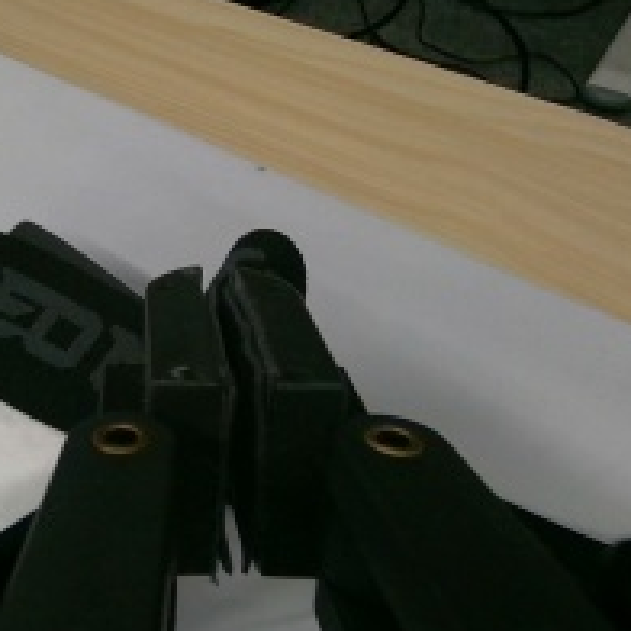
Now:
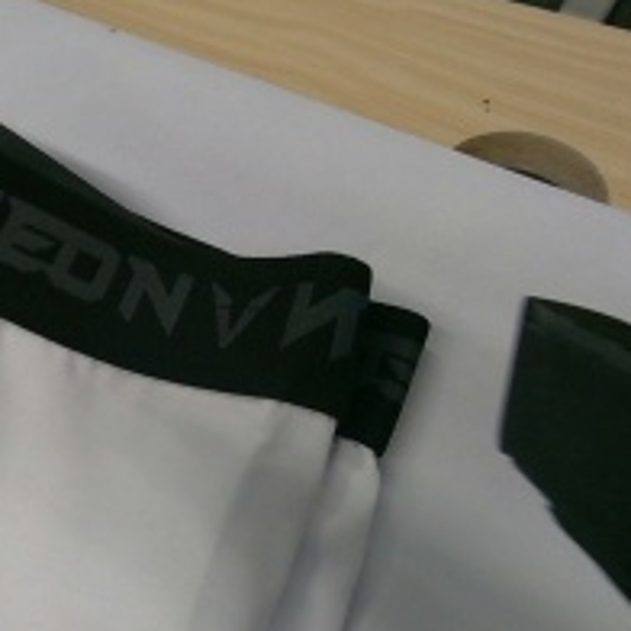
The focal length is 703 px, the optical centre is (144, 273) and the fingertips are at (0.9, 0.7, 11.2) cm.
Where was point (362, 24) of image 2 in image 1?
[520, 162]
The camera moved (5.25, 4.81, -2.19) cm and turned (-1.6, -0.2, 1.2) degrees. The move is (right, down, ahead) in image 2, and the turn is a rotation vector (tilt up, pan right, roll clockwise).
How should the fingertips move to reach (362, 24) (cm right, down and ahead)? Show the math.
Match in image 1: (520, 162)
Lens distortion: small
Corrected for the turn = (520, 162) rotated by (1.6, 0.2, -1.2) degrees = (522, 134)
Disparity in x = 522 − 362 = 160 px
Pixels from centre = 522 − 144 = 378 px
Depth = (focal length × move right − pixels from centre × move ahead) ÷ disparity = (703 × 5.25 − 378 × (-2.19)) ÷ 160 = (3690.75 − (-827.82)) ÷ 160 = 4518.57 ÷ 160 = 28.2 cm
Right of the camera = (x − centre x) × depth ÷ focal length = (362 − 144) × 28.2 ÷ 703 = 8.7 cm
Down from the camera = (y − centre y) × depth ÷ focal length = (24 − 273) × 28.2 ÷ 703 = -10.0 cm
From the fingertips = (right, down, depth) − fingertips = (8.7, -10.0, 28.2) − (0.9, 0.7, 11.2) = (7.8, -10.7, 17.0) cm
Between the fingers? no
